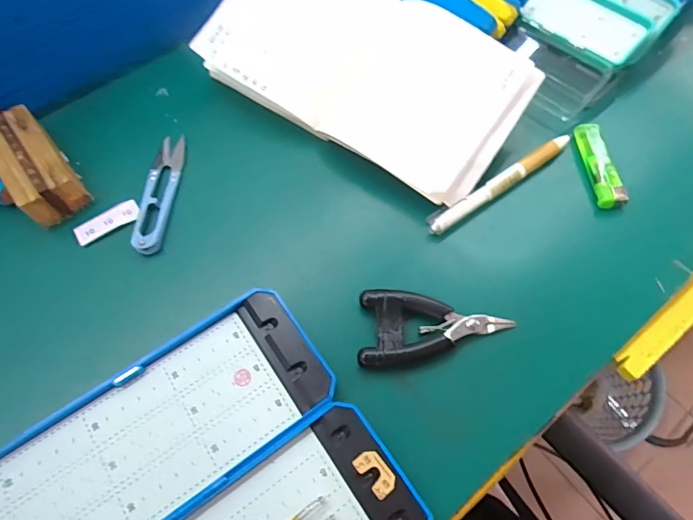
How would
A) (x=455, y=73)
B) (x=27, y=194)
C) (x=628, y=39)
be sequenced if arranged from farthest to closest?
(x=628, y=39) → (x=455, y=73) → (x=27, y=194)

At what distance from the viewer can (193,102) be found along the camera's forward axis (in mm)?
380

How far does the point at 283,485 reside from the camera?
0.825 feet

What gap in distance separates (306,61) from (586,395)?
87.3 centimetres

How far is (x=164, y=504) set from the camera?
248 millimetres

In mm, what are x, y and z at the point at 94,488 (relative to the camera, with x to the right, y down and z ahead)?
(-139, 125, 247)

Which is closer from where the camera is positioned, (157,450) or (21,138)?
(157,450)

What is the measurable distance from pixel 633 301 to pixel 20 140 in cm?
43.5

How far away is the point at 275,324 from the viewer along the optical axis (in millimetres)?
287

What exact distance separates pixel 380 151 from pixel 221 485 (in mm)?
240

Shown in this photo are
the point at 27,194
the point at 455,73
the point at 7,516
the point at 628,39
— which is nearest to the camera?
the point at 7,516

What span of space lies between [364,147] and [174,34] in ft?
0.813

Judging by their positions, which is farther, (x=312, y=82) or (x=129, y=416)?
(x=312, y=82)

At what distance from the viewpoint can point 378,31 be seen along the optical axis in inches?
14.08

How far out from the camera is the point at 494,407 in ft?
0.916

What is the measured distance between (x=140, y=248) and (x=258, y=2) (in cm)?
21.3

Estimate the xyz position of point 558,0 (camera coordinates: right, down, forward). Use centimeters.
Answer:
(18.6, -22.7, 39.6)

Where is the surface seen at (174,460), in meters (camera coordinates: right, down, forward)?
(-0.097, 0.113, 0.255)

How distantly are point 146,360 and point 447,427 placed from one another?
189 mm

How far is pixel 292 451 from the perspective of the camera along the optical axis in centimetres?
25.8

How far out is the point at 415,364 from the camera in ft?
0.923

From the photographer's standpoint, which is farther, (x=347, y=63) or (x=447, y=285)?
(x=347, y=63)

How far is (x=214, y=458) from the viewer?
0.256 metres
